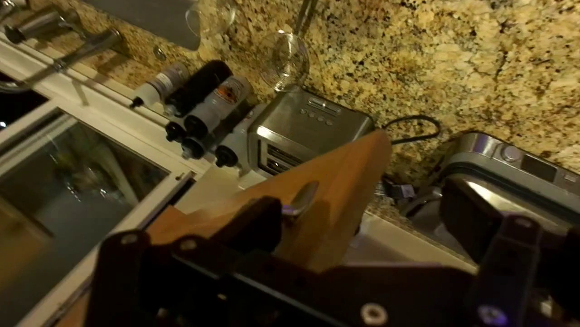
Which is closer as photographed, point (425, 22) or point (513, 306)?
point (513, 306)

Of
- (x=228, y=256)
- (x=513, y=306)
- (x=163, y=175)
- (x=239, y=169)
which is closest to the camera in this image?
(x=513, y=306)

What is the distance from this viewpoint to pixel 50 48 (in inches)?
47.55

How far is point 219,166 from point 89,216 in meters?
0.429

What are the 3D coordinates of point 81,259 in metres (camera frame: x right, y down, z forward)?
(-0.556, 0.251, 0.876)

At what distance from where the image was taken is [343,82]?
80.4cm

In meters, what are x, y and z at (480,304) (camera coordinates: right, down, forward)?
(0.040, 0.030, 0.071)

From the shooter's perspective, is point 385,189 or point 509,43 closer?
point 509,43

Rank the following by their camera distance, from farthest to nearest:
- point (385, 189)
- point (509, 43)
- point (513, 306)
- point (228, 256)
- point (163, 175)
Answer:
1. point (163, 175)
2. point (385, 189)
3. point (509, 43)
4. point (228, 256)
5. point (513, 306)

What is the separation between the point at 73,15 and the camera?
1.182 m

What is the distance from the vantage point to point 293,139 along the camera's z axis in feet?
2.486

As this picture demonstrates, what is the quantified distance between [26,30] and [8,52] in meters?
0.115

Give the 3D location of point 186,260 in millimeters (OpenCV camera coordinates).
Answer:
(-30, 28, 96)

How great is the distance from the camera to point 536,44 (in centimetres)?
55.6

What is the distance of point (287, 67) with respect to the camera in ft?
2.778

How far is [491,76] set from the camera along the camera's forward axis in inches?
24.65

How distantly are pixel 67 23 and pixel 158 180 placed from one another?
689 mm

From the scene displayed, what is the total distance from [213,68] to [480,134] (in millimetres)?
693

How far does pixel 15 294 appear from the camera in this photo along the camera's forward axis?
2.695 ft

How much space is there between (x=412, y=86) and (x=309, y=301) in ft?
2.364

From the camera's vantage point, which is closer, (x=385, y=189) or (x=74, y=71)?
(x=385, y=189)

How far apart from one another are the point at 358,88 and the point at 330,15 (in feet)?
0.590

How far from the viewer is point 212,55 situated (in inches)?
38.15
